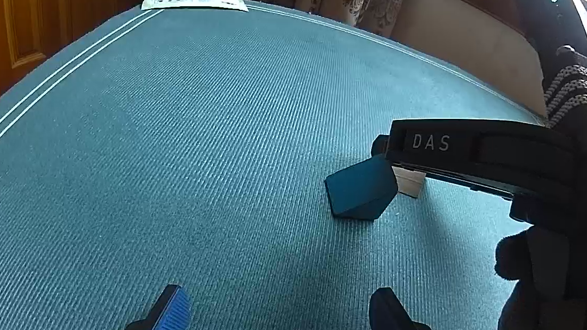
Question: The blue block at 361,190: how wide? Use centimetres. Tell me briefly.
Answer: Something like 4 cm.

